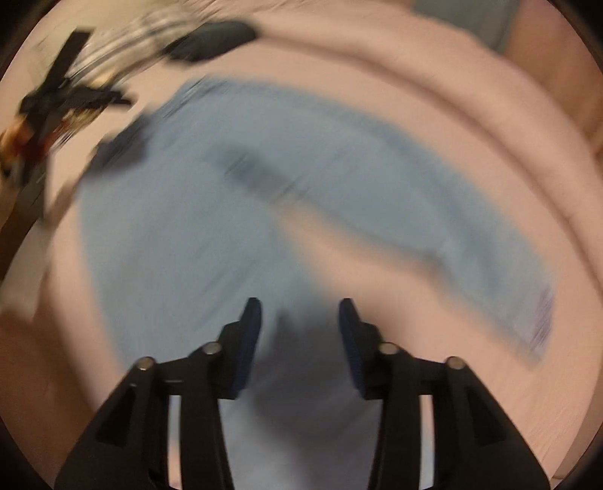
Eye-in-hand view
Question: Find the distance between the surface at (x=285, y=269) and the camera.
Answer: 0.190 m from the camera.

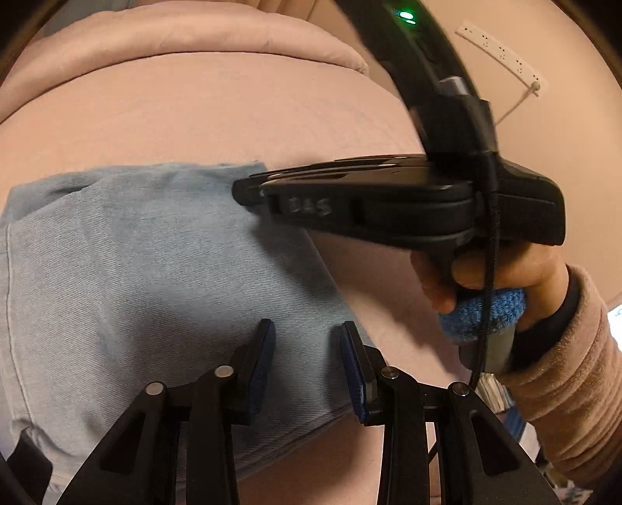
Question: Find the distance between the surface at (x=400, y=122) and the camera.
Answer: 0.347 m from the camera.

